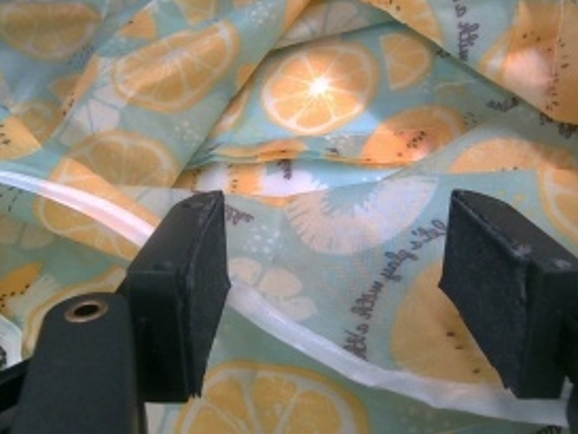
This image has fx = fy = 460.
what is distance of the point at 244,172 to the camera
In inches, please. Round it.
7 in.
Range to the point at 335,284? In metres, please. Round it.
0.13 m.
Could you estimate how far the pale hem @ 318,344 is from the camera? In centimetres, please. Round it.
11 cm.
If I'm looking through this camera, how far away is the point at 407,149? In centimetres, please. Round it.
16 cm.
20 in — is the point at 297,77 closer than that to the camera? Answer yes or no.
Yes.
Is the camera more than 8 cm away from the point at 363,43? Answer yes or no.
Yes.
